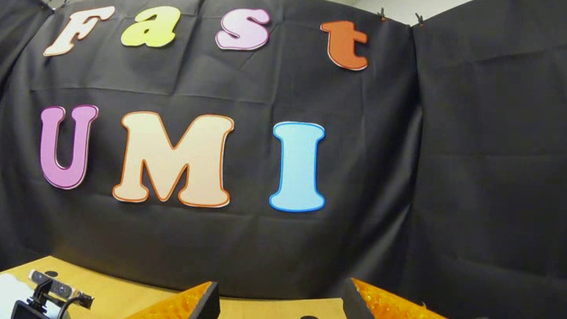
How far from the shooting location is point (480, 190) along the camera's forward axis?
563 mm

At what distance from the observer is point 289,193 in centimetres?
73.6

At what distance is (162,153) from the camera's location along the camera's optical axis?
2.221ft

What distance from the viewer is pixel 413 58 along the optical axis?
0.899m

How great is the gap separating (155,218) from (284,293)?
484 mm

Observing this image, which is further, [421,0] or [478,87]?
[421,0]

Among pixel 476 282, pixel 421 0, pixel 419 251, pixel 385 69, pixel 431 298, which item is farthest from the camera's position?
pixel 421 0

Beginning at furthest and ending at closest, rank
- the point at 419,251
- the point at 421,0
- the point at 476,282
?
the point at 421,0 > the point at 419,251 > the point at 476,282

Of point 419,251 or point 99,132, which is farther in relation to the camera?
point 419,251

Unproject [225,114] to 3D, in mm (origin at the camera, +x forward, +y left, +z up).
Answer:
(738, 175, 155)

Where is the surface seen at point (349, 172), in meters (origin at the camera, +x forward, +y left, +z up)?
(0.771, -0.209, -0.044)

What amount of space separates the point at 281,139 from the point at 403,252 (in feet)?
2.107

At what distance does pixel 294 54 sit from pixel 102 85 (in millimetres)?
677

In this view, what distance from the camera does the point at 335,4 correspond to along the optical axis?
2.902ft

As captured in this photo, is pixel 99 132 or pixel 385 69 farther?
pixel 385 69

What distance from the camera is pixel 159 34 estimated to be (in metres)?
0.708

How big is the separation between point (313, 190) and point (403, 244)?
17.08 inches

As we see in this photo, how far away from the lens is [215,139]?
718mm

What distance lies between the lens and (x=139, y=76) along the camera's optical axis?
683mm

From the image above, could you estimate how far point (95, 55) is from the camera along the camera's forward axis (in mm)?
644

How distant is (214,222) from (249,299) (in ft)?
0.994

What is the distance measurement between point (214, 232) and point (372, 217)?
1.693 ft

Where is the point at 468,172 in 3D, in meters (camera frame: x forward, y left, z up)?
(0.617, -0.569, -0.035)
